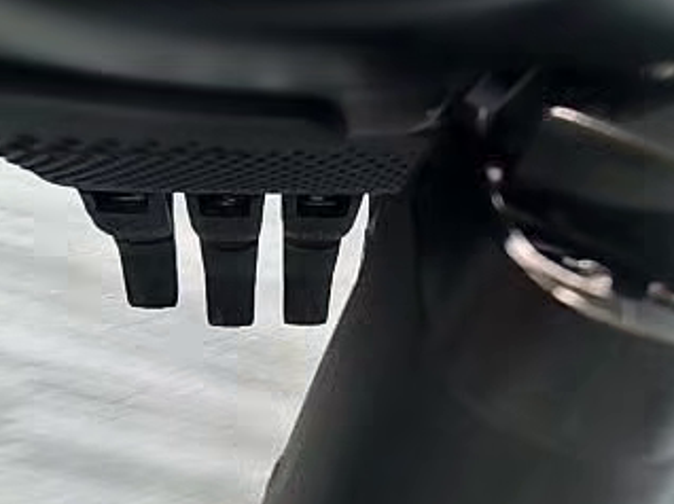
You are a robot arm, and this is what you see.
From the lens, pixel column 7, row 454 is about 551 millimetres away.
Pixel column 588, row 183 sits 58 millimetres from the camera.
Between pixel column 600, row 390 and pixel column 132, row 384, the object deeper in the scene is pixel column 132, row 384.
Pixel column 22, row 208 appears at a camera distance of 640 millimetres.
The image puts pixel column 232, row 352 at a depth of 663 millimetres.
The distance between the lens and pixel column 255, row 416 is 642 millimetres.
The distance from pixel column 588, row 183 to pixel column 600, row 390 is 18 millimetres.
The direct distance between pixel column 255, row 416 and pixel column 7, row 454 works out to 239 millimetres.
